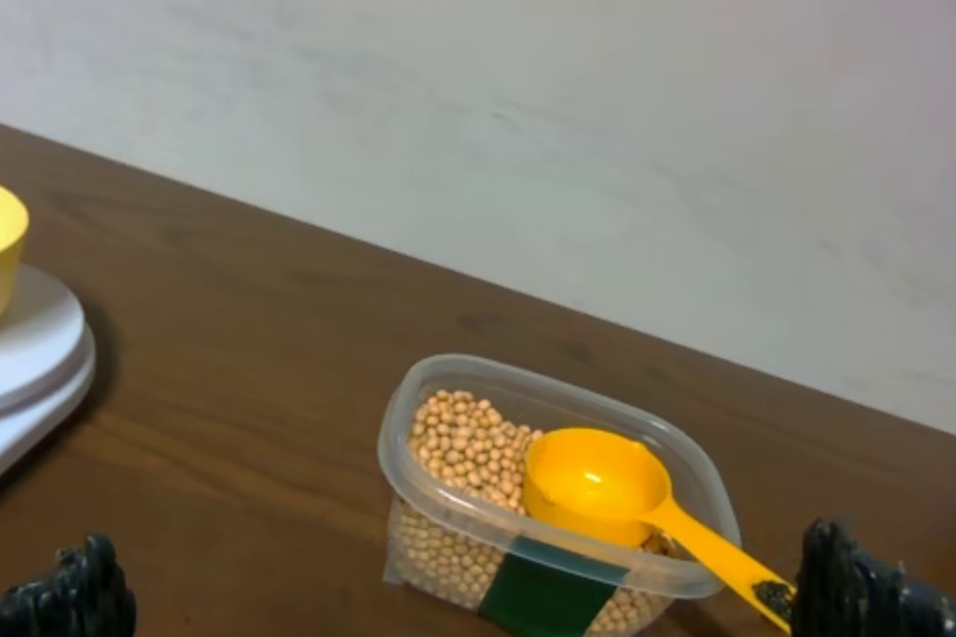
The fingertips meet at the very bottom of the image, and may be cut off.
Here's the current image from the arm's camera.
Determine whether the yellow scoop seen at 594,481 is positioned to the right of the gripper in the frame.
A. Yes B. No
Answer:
A
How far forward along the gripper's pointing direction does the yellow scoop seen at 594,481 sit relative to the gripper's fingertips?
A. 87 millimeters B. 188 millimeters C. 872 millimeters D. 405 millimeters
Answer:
B
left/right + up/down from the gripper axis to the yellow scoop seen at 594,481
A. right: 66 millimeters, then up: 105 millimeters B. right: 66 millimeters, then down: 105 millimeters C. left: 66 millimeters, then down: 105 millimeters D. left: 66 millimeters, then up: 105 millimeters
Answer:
B
